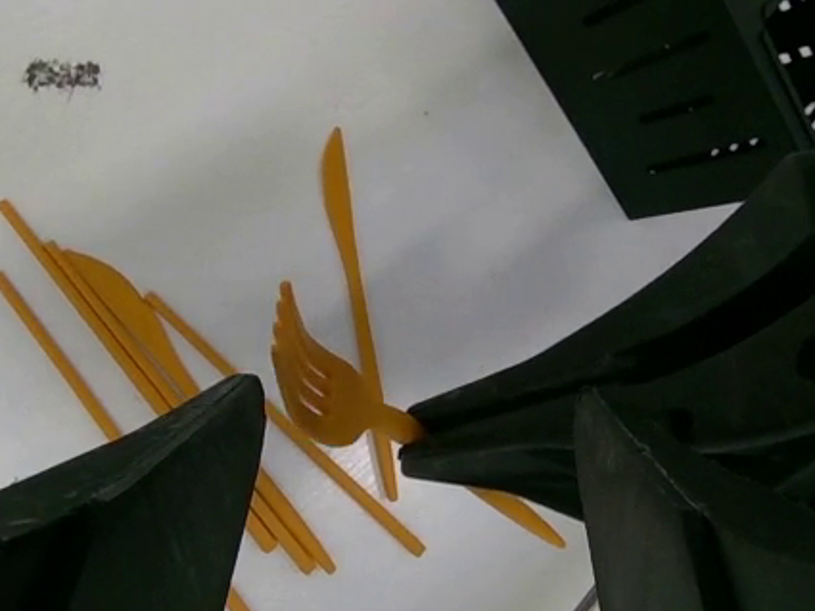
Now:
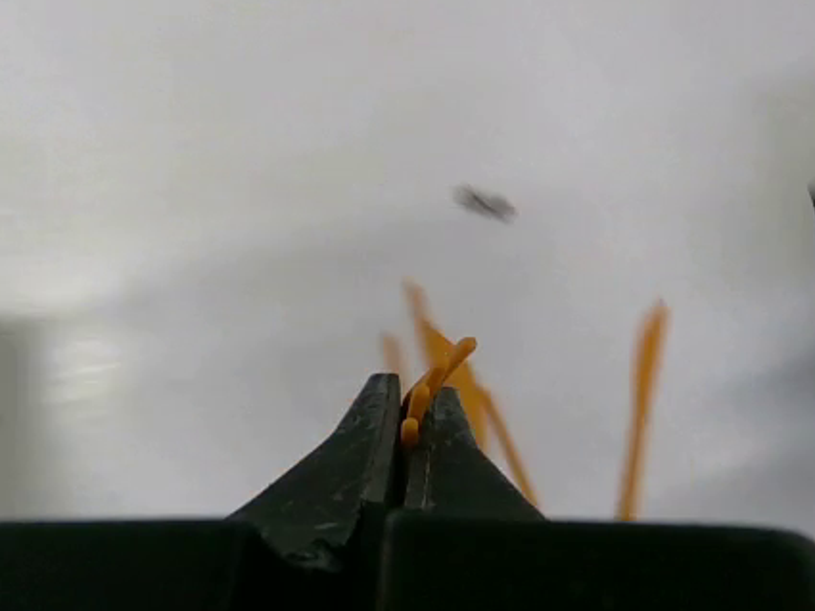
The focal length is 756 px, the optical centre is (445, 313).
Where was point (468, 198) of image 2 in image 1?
[39, 74]
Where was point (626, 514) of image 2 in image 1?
[373, 368]
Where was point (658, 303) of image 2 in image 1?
[334, 132]
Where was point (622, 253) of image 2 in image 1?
[267, 86]
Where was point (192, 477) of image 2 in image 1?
out of view
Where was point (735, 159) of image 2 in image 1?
out of view
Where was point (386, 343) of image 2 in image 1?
out of view
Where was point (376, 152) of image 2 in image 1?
out of view
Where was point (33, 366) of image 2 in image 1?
out of view
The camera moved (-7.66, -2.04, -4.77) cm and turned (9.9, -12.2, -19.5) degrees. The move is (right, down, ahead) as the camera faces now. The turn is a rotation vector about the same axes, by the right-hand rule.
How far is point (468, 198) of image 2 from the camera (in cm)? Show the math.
Match in image 1: (39, 74)
Lens distortion: small
Corrected for the turn = (39, 74) rotated by (-9.9, 12.2, 19.5) degrees = (306, 141)
Parallax in x = 306 - 468 = -162 px
Pixels from centre = 306 - 445 = -139 px
Depth = (focal length × move right - pixels from centre × move ahead) / parallax = (756 × (-7.66) - (-139) × (-4.77)) / (-162) = (-5790.96 - 663.03) / (-162) = -6453.99 / (-162) = 39.8 cm
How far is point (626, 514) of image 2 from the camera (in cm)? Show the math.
Match in image 1: (373, 368)
Lens distortion: small
Corrected for the turn = (373, 368) rotated by (-9.9, 12.2, 19.5) degrees = (495, 500)
Parallax in x = 495 - 626 = -131 px
Pixels from centre = 495 - 445 = 50 px
Depth = (focal length × move right - pixels from centre × move ahead) / parallax = (756 × (-7.66) - 50 × (-4.77)) / (-131) = (-5790.96 - (-238.5)) / (-131) = -5552.46 / (-131) = 42.4 cm
